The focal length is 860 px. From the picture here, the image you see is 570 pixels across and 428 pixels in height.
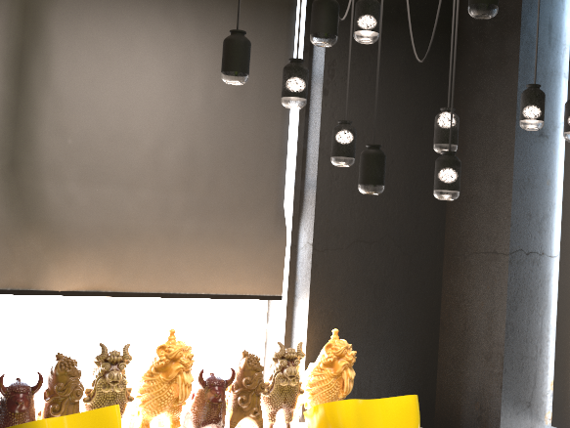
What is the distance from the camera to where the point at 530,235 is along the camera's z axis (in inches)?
226

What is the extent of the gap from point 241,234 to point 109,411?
1.88 metres

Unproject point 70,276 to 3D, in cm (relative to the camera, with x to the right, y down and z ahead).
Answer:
(-127, 37, 520)

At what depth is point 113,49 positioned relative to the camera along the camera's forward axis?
532 centimetres

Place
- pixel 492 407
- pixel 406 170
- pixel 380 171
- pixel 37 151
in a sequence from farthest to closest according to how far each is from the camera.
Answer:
pixel 406 170 > pixel 492 407 > pixel 37 151 > pixel 380 171

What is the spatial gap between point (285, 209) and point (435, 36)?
168 centimetres

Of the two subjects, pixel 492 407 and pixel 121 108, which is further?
pixel 492 407

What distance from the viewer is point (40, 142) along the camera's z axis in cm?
510

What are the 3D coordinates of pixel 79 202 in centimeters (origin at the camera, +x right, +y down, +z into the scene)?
(-122, -7, 522)

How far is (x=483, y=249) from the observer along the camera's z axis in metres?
5.89

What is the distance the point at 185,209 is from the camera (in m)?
5.55

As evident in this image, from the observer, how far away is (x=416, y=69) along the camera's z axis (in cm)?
613

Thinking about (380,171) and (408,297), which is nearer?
(380,171)

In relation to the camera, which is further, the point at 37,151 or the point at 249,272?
the point at 249,272

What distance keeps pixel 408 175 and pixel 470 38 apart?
109 centimetres

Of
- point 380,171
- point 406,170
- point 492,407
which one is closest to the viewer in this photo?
point 380,171

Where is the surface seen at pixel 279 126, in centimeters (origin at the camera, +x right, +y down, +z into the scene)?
(-4, -60, 587)

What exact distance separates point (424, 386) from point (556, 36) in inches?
104

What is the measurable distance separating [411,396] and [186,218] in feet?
5.93

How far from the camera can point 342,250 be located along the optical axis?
586 cm

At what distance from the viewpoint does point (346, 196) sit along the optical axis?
5.87 metres

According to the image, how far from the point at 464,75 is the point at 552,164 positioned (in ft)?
3.01

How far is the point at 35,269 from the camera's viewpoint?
16.8 feet
